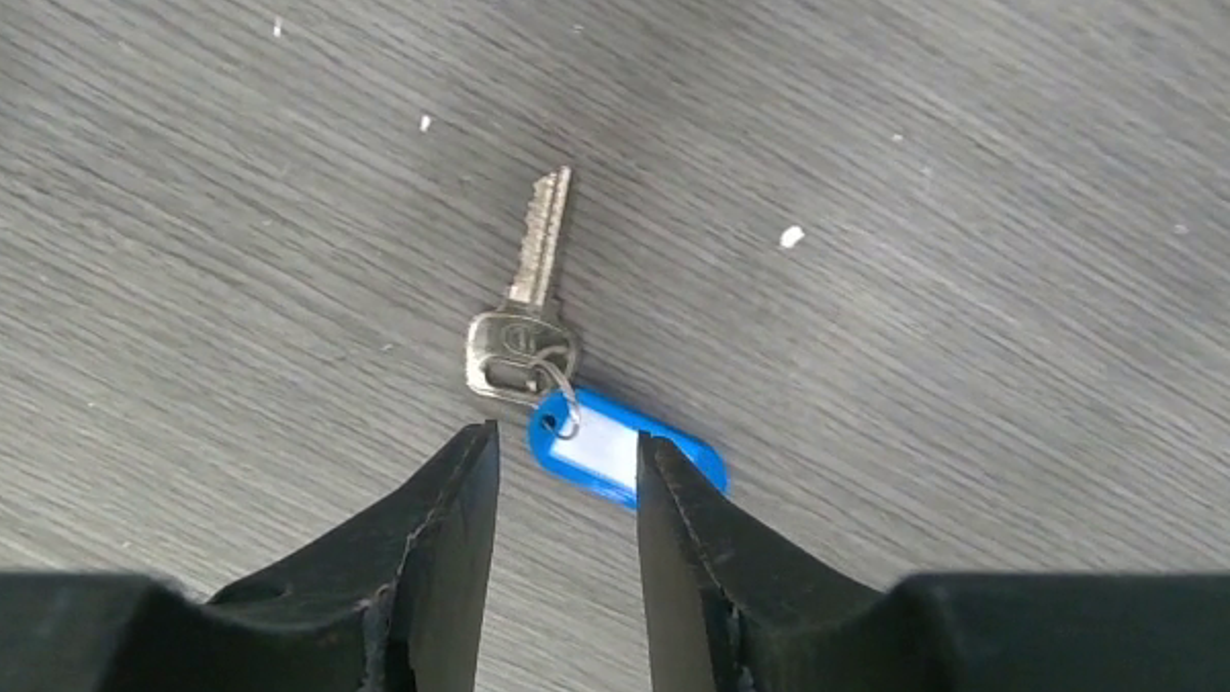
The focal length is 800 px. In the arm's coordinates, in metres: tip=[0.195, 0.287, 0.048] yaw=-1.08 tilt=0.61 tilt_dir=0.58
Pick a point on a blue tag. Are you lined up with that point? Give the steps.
Blue tag: pixel (600, 457)
Where the gripper would land, going straight down: (574, 399)
Offset right in the image ≈ 0.006 m
Offset up in the image ≈ -0.014 m
Image right, in the arm's axes = (cos(yaw), sin(yaw)) = (cos(-1.08), sin(-1.08)) = (0.471, -0.882)
Image up, in the arm's axes = (-sin(yaw), cos(yaw)) = (0.882, 0.471)
Move = offset right * image right + offset up * image up = 0.006 * (0.471, -0.882) + (-0.014) * (0.882, 0.471) = (-0.010, -0.012) m
Target = tip + move = (0.195, 0.287) + (-0.010, -0.012) = (0.185, 0.275) m
Length of the move = sqrt((-0.010)^2 + (-0.012)^2) = 0.016 m
Lined up (within 0.02 m)? 0.016 < 0.02, so yes
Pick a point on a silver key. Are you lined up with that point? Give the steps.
Silver key: pixel (518, 336)
Where the gripper would land, going straight down: (574, 399)
Offset right in the image ≈ -0.013 m
Offset up in the image ≈ 0.014 m
Image right, in the arm's axes = (cos(yaw), sin(yaw)) = (cos(-1.08), sin(-1.08)) = (0.471, -0.882)
Image up, in the arm's axes = (-sin(yaw), cos(yaw)) = (0.882, 0.471)
Move = offset right * image right + offset up * image up = -0.013 * (0.471, -0.882) + 0.014 * (0.882, 0.471) = (0.006, 0.018) m
Target = tip + move = (0.195, 0.287) + (0.006, 0.018) = (0.201, 0.305) m
Length of the move = sqrt(0.006^2 + 0.018^2) = 0.019 m
Lined up (within 0.02 m)? 0.019 < 0.02, so yes
